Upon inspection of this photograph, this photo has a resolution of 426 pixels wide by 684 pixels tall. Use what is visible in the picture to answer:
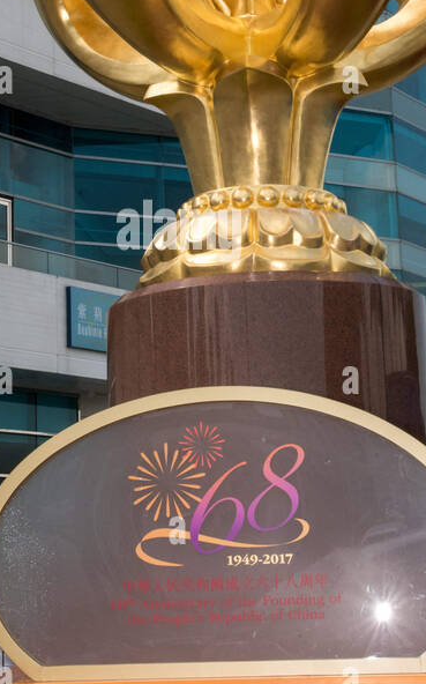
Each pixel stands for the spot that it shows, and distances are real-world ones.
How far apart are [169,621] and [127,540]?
0.29m

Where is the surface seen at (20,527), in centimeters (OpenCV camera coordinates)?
(-60, 58, 444)

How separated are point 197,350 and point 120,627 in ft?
3.90

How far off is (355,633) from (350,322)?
51.8 inches

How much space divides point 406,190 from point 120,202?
6.11m

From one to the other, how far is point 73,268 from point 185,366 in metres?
18.0

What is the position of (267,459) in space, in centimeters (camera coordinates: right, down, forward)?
(16, 35, 432)

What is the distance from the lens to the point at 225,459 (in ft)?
14.2

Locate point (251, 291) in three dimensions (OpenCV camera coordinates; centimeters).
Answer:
(13, -18, 502)

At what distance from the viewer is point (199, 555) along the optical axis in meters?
4.24

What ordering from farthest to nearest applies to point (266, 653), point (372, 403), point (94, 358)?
point (94, 358)
point (372, 403)
point (266, 653)

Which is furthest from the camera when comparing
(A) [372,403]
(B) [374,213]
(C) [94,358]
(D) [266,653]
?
(B) [374,213]

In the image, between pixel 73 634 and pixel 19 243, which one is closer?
pixel 73 634

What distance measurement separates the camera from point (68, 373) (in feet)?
73.7

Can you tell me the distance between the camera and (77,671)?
4182 millimetres

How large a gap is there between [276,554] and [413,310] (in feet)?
4.65

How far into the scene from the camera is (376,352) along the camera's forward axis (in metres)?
5.07

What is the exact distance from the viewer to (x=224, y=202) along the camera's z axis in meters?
5.38

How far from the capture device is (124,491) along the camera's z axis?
438 centimetres

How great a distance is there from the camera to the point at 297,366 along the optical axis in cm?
496

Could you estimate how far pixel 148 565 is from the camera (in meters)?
4.26

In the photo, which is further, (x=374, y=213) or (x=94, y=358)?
(x=374, y=213)
